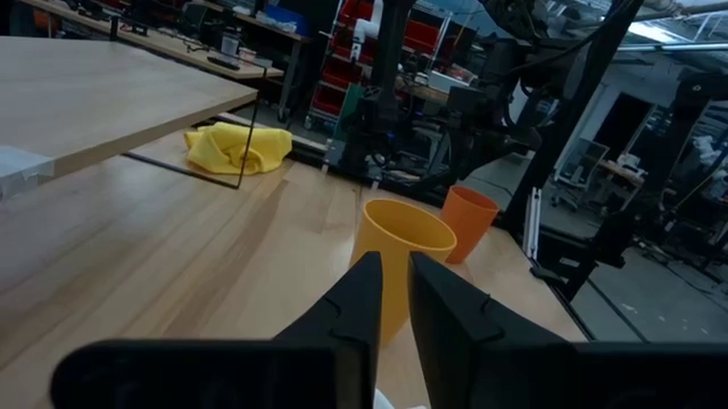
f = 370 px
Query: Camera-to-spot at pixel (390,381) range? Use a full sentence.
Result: The z-distance from the camera to the spot at pixel (390,381) is 1.1 ft.
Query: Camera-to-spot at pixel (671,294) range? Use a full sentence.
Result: The z-distance from the camera to the spot at pixel (671,294) is 10.5 ft.
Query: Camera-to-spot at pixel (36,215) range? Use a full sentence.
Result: The z-distance from the camera to the spot at pixel (36,215) is 1.2 ft.
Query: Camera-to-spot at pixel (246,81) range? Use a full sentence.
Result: The z-distance from the camera to the spot at pixel (246,81) is 6.8 ft.
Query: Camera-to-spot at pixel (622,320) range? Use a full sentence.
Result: The z-distance from the camera to the spot at pixel (622,320) is 8.0 ft.
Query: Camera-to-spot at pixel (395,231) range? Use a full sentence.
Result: The z-distance from the camera to the spot at pixel (395,231) is 1.2 ft.
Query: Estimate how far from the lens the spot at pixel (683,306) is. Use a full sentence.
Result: The spot at pixel (683,306) lies at roughly 10.1 ft from the camera.
